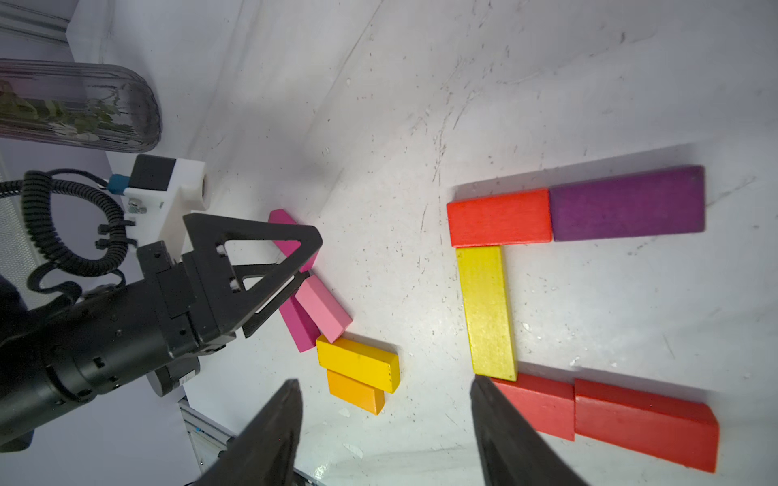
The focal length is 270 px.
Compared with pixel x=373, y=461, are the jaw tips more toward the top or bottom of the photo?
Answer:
Top
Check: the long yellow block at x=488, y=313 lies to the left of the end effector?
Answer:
No
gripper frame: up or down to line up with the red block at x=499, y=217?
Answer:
Up
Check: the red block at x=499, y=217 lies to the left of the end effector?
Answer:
No
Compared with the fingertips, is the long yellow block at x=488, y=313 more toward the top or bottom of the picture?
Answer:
Top
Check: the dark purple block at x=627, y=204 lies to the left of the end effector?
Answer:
No
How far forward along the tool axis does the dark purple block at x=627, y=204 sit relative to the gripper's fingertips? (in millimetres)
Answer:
67 mm
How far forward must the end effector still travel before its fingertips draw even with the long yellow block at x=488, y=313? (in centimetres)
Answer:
8.2 cm
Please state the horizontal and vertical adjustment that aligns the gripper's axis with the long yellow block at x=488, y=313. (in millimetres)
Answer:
Right 69 mm; down 37 mm
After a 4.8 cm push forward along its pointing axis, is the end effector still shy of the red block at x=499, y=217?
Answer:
Yes
